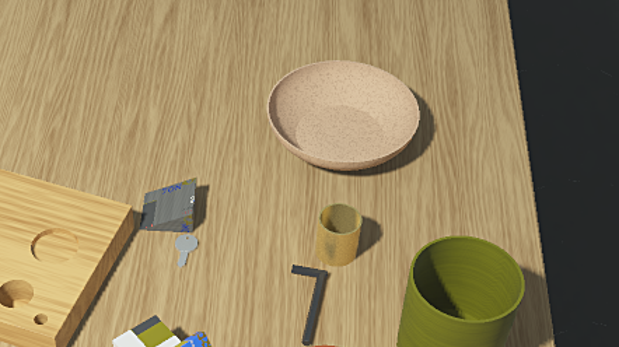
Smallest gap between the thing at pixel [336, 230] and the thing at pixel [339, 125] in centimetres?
5.9 cm

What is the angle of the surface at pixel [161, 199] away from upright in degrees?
63 degrees

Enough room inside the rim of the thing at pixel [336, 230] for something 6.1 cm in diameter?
nope

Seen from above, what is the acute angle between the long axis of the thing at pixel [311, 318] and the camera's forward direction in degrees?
7 degrees

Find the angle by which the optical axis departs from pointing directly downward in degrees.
45 degrees

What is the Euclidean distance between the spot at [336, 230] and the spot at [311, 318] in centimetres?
10.8 cm

